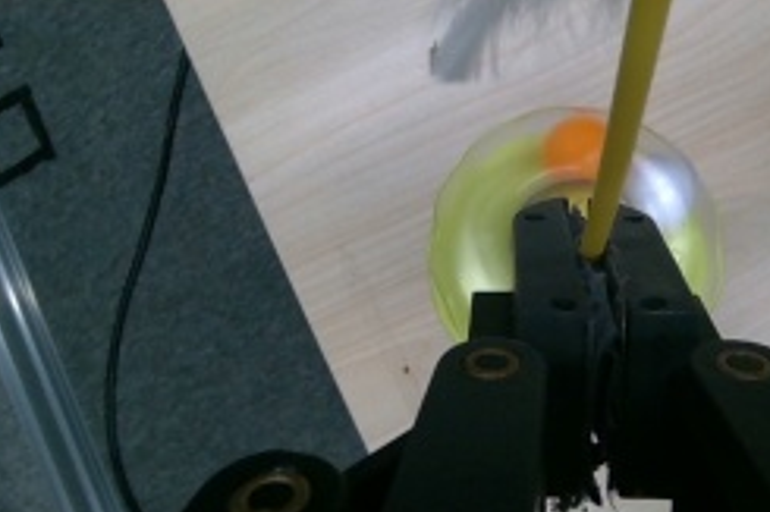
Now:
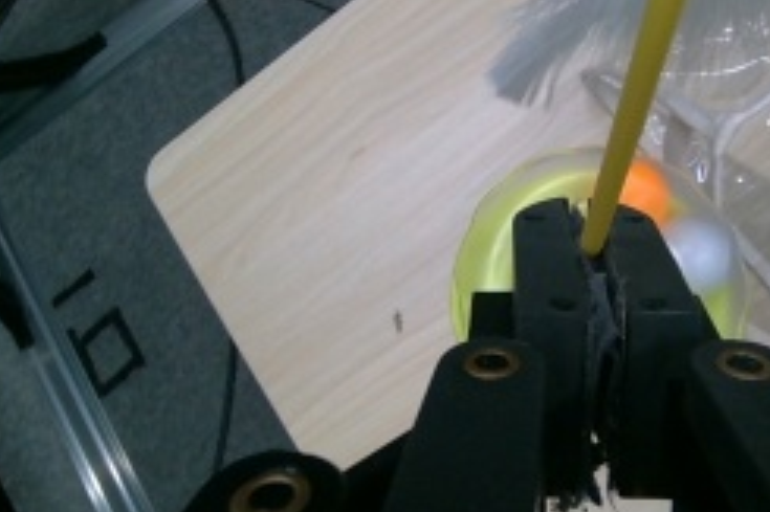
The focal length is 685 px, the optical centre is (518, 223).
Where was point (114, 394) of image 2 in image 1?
[13, 187]
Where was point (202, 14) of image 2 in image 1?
out of view
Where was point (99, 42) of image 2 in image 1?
out of view
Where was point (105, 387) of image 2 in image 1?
[2, 177]
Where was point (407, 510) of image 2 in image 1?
on the gripper
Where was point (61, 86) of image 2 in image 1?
out of view
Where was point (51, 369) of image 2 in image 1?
out of view
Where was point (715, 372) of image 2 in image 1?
on the gripper
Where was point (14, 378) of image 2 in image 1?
out of view
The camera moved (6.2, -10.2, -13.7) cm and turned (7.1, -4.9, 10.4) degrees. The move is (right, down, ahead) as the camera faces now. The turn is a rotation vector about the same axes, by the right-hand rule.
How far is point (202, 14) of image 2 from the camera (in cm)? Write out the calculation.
Match in image 1: out of view, so can't triangulate
Estimated depth ~ 126.9 cm
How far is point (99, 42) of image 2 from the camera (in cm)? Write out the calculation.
Match in image 1: out of view, so can't triangulate
Estimated depth ~ 129.9 cm
